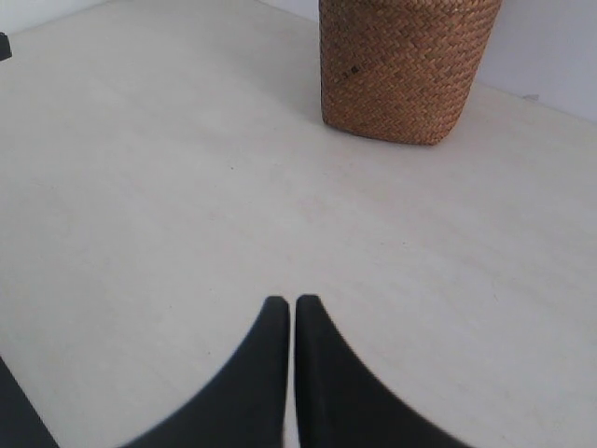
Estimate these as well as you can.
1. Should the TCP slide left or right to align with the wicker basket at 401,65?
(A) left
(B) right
B
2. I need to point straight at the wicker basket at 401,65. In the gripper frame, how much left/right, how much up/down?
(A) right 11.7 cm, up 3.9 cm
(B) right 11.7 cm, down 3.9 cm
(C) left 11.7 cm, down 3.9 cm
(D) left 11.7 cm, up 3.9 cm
A
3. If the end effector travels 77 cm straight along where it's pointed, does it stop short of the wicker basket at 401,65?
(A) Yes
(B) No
B
